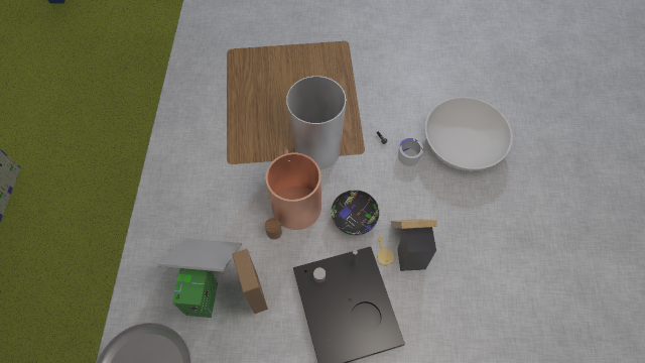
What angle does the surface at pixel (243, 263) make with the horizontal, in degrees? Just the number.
0

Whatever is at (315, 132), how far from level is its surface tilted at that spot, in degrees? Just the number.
88

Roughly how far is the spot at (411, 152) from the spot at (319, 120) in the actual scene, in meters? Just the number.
0.178

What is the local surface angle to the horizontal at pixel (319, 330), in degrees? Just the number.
0

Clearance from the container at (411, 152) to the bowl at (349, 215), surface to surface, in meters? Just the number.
0.099

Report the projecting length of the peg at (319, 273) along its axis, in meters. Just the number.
0.018

